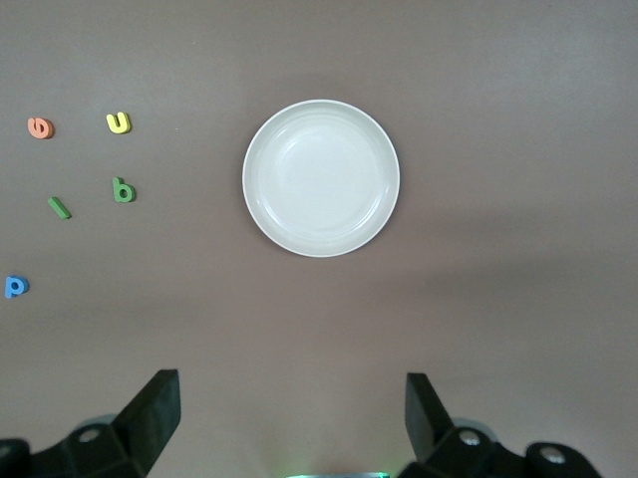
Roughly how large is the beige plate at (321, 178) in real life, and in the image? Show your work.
Actual span ≈ 20.1 cm
Edge pixels: (241, 178), (400, 178)
Span in the image = 400 - 241 = 159 px
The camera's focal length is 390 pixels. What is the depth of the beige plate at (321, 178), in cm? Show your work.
Depth = focal length * actual span / span in the image = 390 * 20.1 / 159 = 49.3 cm
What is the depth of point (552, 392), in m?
0.592
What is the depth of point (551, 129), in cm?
49.5
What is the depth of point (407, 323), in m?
0.563
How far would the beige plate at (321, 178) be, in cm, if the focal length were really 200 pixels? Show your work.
Depth = focal length * actual span / span in the image = 200 * 20.1 / 159 = 25.3 cm
